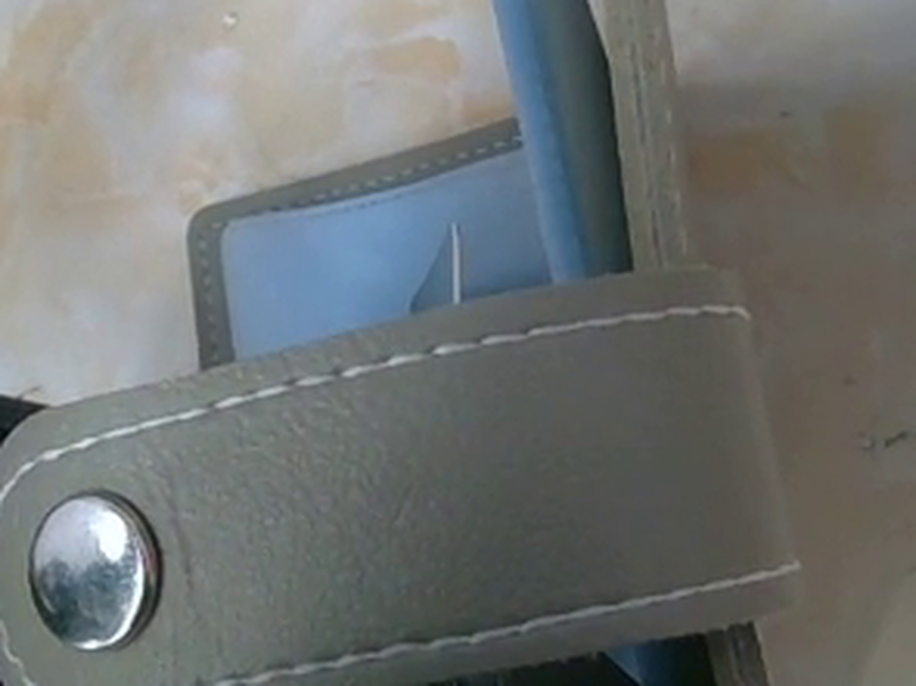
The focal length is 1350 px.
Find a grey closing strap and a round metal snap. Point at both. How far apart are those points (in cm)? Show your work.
Grey closing strap: at (445, 495), depth ~ 8.5 cm
Round metal snap: at (91, 547), depth ~ 8.6 cm
Offset across the image ~ 2.3 cm
Depth offset = 8.6 - 8.5 = 0.1 cm
Total distance = sqrt(offset across the image**2 + depth offset**2) = sqrt(2.3**2 + 0.1**2) = 2.3 cm
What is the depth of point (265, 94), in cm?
20.6
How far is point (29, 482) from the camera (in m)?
0.09
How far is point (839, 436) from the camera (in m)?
0.16
